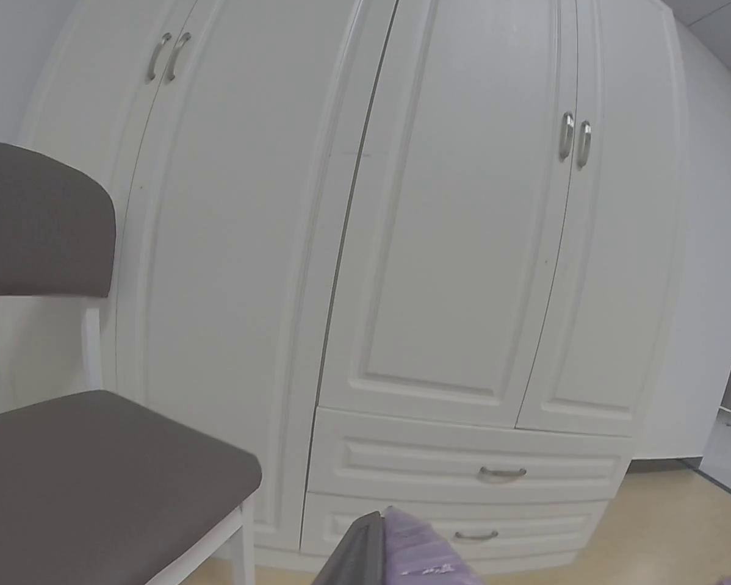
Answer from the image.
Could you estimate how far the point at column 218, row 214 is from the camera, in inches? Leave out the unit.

20.3

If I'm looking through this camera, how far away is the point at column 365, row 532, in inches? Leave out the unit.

2.7

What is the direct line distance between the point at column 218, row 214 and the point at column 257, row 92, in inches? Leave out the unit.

9.0

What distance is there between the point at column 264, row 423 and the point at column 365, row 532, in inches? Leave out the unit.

20.7

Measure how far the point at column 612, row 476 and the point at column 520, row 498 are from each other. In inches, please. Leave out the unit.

11.0

